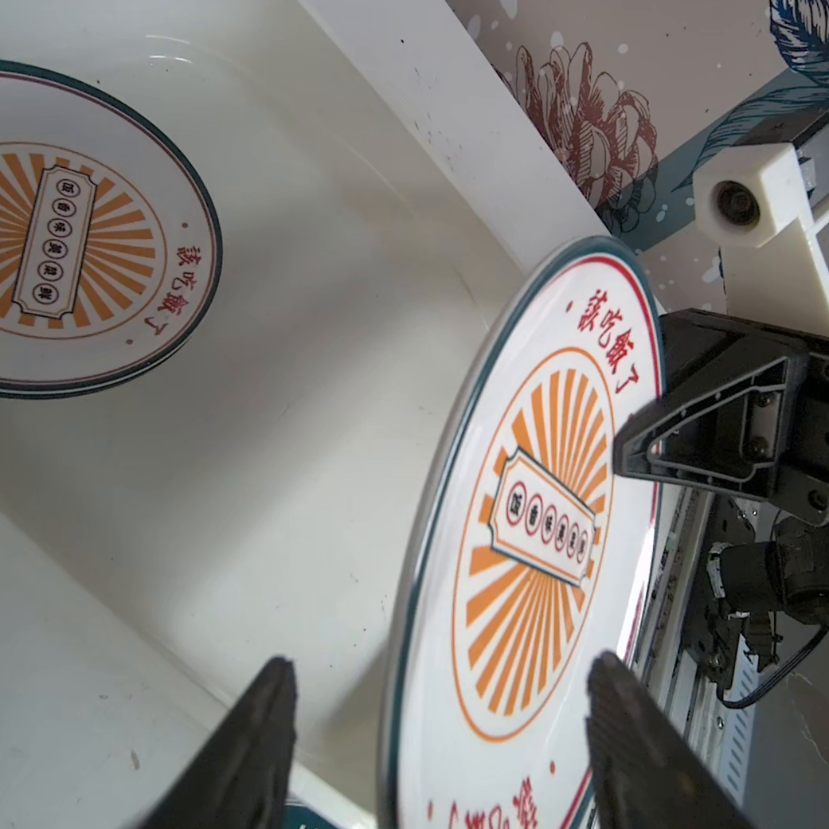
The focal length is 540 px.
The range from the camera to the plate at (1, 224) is 0.279 m.
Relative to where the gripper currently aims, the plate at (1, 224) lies 0.225 m left and 0.026 m up.
